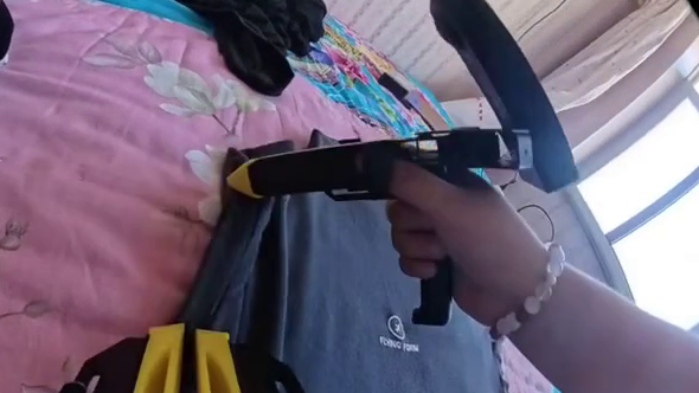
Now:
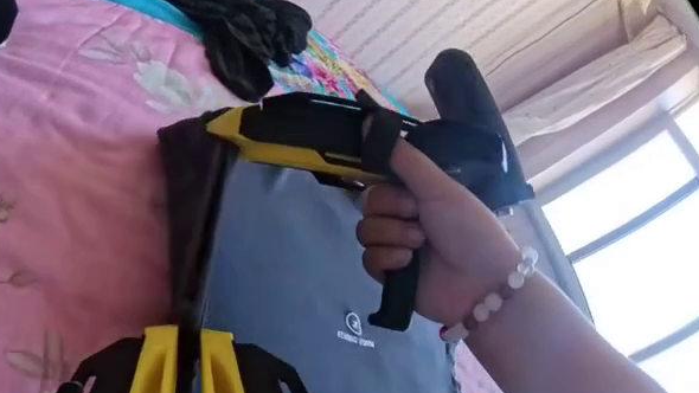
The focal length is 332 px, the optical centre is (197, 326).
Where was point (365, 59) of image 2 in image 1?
[385, 42]
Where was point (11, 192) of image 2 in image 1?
[20, 216]
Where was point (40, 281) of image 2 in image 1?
[56, 309]
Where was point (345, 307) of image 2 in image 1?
[387, 310]
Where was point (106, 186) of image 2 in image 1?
[120, 201]
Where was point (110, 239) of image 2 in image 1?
[129, 258]
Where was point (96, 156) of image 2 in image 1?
[109, 169]
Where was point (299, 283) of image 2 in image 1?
[336, 287]
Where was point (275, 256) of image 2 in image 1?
[309, 260]
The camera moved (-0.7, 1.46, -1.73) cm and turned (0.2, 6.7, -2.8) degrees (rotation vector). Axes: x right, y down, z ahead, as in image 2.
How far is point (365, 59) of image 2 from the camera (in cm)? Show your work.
Match in image 1: (385, 42)
Lens distortion: too large to triangulate
Depth by eye ~ 135.2 cm
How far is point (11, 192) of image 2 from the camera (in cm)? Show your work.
Match in image 1: (20, 216)
Lens distortion: too large to triangulate
Depth by eye ~ 19.9 cm
